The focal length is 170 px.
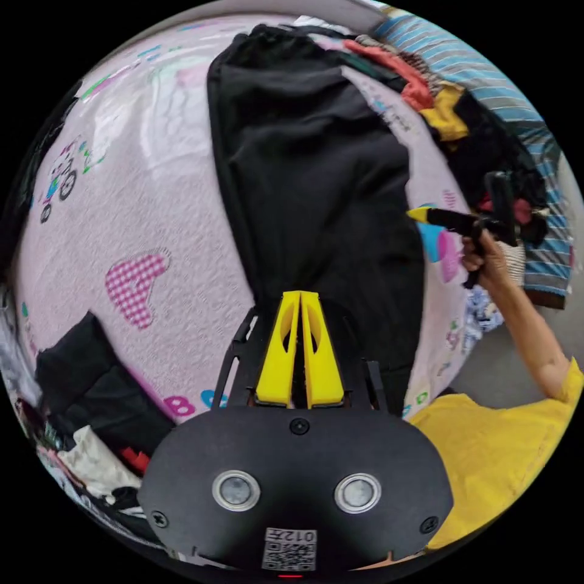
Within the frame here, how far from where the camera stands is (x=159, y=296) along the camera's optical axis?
166mm

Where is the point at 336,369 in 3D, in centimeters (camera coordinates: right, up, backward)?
(1.9, -3.2, -7.2)

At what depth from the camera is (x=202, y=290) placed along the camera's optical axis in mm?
179

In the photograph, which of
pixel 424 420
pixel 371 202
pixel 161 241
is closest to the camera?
pixel 161 241

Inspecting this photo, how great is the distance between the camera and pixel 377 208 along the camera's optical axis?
0.226 m

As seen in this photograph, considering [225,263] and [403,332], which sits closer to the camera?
[225,263]

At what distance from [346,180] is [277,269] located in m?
0.156

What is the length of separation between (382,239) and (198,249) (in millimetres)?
254

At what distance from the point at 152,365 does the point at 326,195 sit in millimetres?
324

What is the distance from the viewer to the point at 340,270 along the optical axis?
9.09 inches

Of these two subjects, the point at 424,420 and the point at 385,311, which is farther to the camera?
the point at 424,420

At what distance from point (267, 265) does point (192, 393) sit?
0.205m

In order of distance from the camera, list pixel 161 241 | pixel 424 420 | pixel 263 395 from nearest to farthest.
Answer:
pixel 263 395, pixel 161 241, pixel 424 420

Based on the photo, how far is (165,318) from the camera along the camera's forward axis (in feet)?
0.564

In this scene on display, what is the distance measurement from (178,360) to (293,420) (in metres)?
0.203

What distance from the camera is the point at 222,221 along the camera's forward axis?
0.174 meters

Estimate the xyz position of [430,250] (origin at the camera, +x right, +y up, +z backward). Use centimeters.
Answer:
(31.6, 11.1, -31.4)

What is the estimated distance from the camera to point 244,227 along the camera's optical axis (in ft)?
0.590

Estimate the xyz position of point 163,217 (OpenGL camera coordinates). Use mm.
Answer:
(-150, 93, -151)

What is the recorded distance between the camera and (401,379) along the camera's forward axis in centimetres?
30.0

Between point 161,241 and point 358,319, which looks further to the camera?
point 358,319

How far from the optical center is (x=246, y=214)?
0.179 meters
